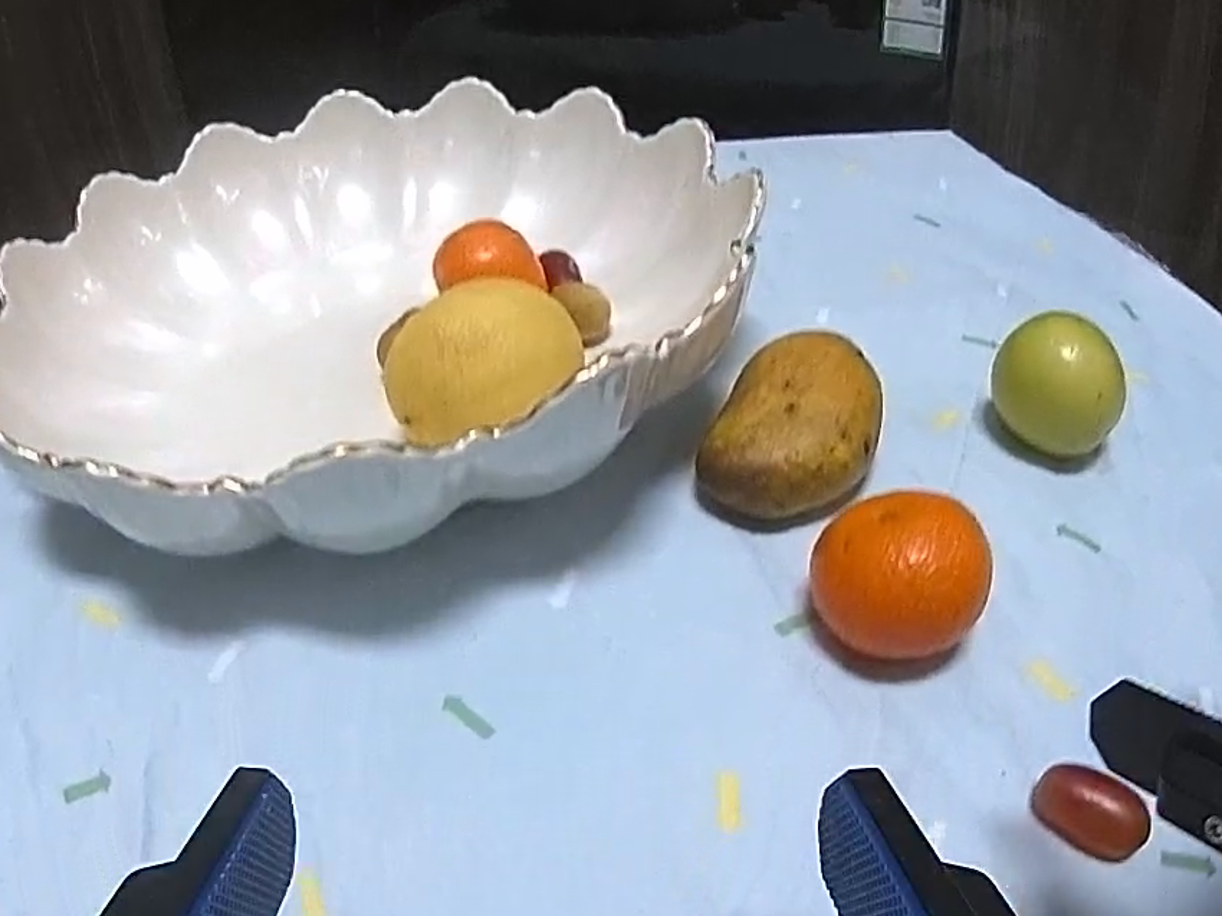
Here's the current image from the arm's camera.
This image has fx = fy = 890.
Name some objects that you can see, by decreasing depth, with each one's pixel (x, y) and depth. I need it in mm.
1. orange tangerine: [488, 248]; 290 mm
2. green round fruit: [1058, 386]; 245 mm
3. yellow round fruit: [483, 353]; 234 mm
4. orange tangerine: [899, 575]; 197 mm

